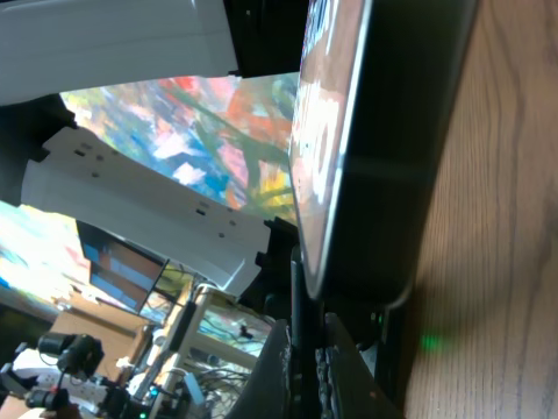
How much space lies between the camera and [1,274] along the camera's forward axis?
366.6 centimetres

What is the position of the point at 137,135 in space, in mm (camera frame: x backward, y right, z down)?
(-1222, -449, -236)

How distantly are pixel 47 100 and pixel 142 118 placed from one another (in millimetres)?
894

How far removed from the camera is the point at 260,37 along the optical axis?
204 mm

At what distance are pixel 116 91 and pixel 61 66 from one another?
945mm

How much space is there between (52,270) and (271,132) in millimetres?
2834

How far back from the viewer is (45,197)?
29.2cm

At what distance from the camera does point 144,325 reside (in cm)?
366.3

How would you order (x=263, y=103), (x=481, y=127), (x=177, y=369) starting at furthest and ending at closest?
(x=177, y=369) → (x=263, y=103) → (x=481, y=127)

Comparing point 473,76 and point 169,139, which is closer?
point 473,76

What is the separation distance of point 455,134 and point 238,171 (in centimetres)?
84.0

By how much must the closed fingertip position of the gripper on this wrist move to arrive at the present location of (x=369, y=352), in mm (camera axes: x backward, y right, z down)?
(-273, 85, 106)

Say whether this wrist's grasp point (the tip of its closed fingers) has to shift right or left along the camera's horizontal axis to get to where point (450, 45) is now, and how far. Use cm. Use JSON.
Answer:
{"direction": "right", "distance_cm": 1.6}

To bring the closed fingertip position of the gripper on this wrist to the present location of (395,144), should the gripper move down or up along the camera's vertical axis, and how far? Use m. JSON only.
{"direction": "up", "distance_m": 0.043}

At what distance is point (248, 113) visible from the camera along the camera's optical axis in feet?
3.292

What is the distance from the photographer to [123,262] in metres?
1.793

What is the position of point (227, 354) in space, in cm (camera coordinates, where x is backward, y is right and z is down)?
(-152.3, -20.5, 58.0)

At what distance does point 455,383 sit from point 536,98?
10.90 inches

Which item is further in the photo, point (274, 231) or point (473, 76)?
point (473, 76)

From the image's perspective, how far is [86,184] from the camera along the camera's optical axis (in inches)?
11.48

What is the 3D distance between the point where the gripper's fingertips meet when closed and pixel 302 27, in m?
0.167

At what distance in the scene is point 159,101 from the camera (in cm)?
106.8

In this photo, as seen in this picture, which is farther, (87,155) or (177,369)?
(177,369)

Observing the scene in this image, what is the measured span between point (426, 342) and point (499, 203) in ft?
0.476

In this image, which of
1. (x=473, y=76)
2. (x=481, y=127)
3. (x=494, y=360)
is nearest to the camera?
(x=494, y=360)

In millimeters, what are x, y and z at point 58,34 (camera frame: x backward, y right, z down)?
(-219, -126, -100)

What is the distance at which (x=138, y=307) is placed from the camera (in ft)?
7.246
